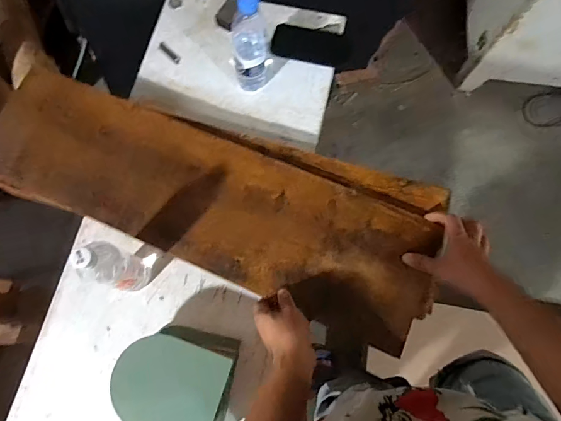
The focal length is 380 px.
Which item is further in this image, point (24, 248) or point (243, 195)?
point (24, 248)

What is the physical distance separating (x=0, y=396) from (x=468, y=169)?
181.7 centimetres

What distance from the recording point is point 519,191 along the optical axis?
5.634 feet

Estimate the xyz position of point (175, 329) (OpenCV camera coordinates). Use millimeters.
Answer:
(-181, 205, 638)

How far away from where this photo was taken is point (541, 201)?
169.8 cm

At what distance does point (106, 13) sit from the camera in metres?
1.439

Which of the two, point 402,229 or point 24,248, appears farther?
point 24,248

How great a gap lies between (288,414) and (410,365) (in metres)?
0.916

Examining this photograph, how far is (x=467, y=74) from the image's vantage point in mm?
1609

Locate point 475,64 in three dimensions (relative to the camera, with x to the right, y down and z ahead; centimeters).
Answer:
(76.2, -57.7, 158.0)

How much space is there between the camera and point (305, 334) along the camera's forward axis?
0.542 metres

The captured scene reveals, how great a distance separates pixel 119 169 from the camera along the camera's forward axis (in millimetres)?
677

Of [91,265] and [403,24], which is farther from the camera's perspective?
[403,24]

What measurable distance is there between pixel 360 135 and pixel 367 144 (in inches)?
1.89

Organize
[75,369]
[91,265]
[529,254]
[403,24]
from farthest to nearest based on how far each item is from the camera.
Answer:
[529,254] → [403,24] → [75,369] → [91,265]

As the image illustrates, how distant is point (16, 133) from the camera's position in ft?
2.256

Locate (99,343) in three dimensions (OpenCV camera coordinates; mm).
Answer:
(-331, 243, 663)

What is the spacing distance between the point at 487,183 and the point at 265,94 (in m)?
1.318

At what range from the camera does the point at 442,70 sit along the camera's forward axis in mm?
1640

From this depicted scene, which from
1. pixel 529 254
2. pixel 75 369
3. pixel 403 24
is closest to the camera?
pixel 75 369

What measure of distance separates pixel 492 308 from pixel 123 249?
0.610m

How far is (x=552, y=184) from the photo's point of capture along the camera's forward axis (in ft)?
5.530

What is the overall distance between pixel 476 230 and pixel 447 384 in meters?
0.408
